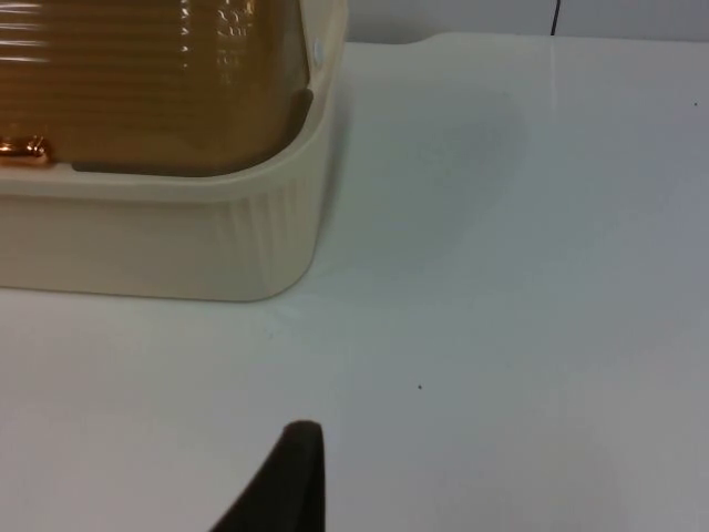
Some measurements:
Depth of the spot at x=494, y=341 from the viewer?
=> 471 mm
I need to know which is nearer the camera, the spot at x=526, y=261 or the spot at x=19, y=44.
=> the spot at x=19, y=44
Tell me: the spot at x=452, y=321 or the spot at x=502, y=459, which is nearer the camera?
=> the spot at x=502, y=459
